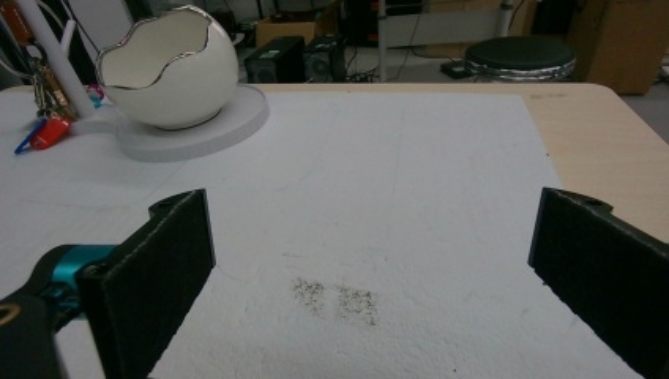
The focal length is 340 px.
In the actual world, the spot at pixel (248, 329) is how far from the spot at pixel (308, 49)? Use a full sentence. The distance of the spot at pixel (248, 329) from the spot at pixel (308, 49) is about 171.4 cm.
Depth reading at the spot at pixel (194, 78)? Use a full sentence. The depth of the spot at pixel (194, 78) is 31.3 cm.
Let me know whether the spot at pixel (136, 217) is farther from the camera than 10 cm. Yes.
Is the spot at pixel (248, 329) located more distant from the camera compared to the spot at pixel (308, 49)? No.
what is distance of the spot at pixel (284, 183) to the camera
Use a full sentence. Seen from the camera, the spot at pixel (284, 183) lies at a depth of 28.6 cm.
